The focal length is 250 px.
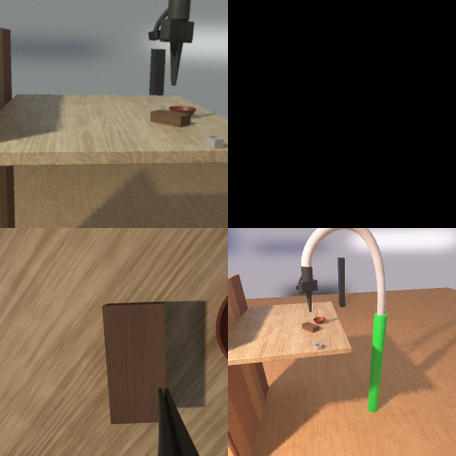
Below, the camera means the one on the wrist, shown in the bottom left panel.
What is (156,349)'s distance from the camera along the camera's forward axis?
0.651ft

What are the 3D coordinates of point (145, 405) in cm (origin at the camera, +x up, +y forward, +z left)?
(-5.4, 21.0, -2.6)

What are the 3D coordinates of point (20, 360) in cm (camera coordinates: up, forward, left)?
(-1.7, 24.6, 8.6)

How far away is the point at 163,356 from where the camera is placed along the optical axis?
0.653 ft

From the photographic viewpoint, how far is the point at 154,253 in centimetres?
21.1

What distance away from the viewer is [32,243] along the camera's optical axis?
221 millimetres

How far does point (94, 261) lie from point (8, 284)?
78 mm

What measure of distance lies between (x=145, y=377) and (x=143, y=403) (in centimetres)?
2.3

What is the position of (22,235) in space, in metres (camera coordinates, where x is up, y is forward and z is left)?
(0.089, 0.221, 0.075)

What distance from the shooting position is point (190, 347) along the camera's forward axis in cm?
22.5

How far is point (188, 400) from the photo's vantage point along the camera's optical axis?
0.24m

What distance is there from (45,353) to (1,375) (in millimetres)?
48

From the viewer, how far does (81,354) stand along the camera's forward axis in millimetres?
238

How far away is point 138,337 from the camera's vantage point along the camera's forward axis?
0.650 ft

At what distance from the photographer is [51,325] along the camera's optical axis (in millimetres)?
235
